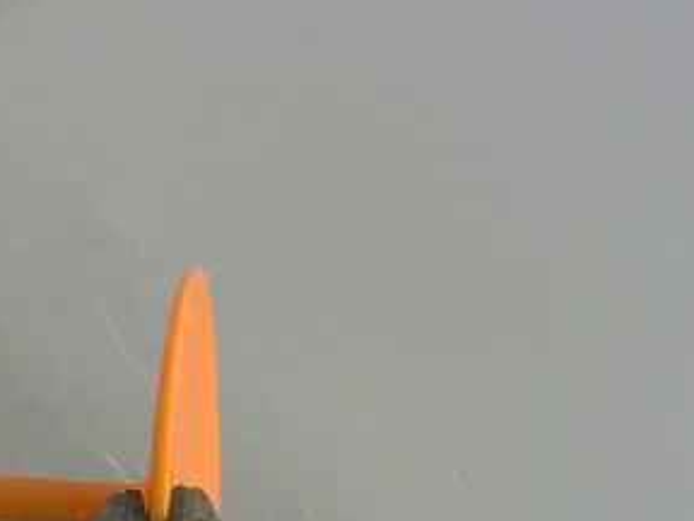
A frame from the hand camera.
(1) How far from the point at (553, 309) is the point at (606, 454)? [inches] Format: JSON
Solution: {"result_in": 4.4}
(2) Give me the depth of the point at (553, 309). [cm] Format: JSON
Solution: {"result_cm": 76.7}
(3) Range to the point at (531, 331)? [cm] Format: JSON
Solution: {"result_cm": 77.0}
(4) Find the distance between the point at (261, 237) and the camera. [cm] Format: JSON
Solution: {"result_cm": 78.7}
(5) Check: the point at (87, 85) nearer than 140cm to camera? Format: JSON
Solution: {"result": true}
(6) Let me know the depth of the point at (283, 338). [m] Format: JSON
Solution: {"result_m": 0.790}
